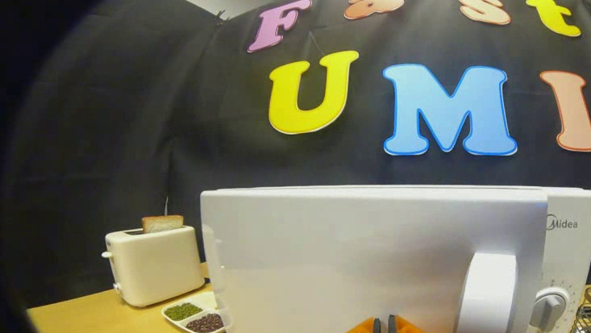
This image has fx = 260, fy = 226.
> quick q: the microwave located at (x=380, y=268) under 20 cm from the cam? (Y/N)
Y
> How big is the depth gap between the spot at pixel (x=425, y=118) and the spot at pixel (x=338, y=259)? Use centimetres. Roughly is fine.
45
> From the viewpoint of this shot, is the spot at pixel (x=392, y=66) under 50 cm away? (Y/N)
N
